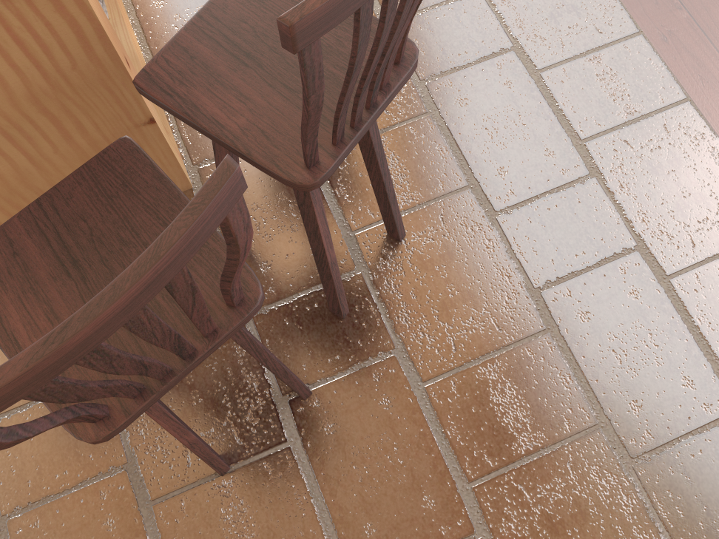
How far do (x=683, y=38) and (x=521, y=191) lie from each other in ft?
2.78

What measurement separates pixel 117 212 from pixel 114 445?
3.14 ft

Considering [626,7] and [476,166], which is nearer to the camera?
[476,166]

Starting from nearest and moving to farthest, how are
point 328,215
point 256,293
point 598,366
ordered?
point 256,293 → point 598,366 → point 328,215

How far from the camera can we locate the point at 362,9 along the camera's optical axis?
79cm

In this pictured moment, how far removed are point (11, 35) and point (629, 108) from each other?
5.99ft

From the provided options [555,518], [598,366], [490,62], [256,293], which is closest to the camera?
[256,293]

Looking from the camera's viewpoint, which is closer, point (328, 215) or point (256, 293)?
point (256, 293)

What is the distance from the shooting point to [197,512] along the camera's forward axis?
1784 millimetres

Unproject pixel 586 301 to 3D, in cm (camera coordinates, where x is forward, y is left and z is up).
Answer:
(197, -68, -10)

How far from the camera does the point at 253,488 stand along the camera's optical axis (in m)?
1.80

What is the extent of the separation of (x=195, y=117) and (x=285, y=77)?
0.61ft

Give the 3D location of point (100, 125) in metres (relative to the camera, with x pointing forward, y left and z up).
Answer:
(1.69, 0.66, 0.37)

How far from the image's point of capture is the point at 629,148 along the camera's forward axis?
2.14 metres

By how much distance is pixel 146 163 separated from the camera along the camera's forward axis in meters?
1.18

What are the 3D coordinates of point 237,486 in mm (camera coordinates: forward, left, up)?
(1804, 334, -598)

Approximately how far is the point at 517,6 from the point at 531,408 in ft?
4.68

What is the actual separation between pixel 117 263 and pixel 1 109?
2.19 ft

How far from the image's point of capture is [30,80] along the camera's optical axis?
1464mm

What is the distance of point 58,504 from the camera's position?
1.80m

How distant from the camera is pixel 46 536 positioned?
177 centimetres

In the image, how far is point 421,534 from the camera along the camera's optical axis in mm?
1754

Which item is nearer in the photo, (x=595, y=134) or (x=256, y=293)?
(x=256, y=293)
